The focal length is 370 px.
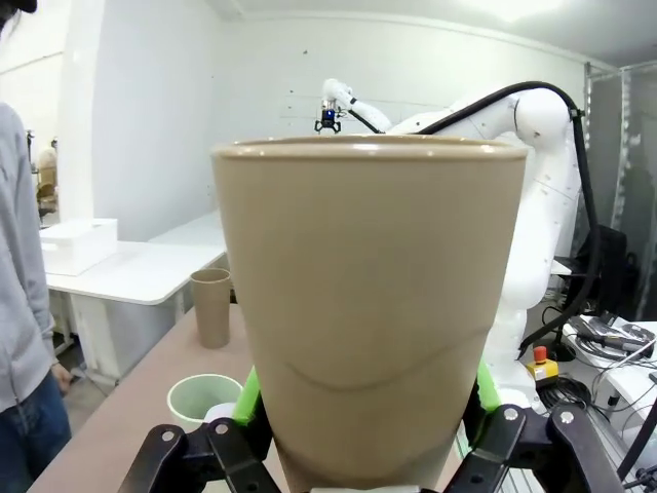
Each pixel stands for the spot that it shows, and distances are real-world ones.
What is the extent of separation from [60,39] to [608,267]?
227.33 inches

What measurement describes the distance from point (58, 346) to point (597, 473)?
302.0 centimetres

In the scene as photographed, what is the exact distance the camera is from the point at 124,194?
1969mm

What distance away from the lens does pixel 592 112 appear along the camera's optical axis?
2.822m

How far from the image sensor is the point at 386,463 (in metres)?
0.091

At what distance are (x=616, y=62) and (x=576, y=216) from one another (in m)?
1.710

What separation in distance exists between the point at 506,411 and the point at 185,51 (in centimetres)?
310.9

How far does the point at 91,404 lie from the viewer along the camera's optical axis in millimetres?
1710

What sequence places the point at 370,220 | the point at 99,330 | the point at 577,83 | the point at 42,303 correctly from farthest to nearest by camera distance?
the point at 577,83
the point at 99,330
the point at 42,303
the point at 370,220

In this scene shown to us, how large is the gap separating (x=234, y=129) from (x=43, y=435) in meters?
3.195

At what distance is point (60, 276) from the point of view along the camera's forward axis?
43.96 inches

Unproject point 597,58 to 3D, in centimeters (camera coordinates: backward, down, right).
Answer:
(-262.2, -194.7, 266.6)

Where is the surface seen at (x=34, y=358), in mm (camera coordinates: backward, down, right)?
(-551, 207, -584)

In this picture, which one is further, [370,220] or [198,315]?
[198,315]

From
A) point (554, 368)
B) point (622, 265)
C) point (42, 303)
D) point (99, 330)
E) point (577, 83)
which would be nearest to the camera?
point (42, 303)

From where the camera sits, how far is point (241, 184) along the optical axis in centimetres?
6.8

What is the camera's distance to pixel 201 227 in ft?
7.576

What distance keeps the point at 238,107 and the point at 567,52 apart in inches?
131.58

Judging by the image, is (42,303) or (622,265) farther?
(622,265)

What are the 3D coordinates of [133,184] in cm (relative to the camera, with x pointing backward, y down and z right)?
(-206.5, -43.3, -120.9)

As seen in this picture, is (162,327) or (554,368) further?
(162,327)

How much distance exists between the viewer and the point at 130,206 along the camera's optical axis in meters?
2.047

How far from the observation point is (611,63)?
2.594 metres
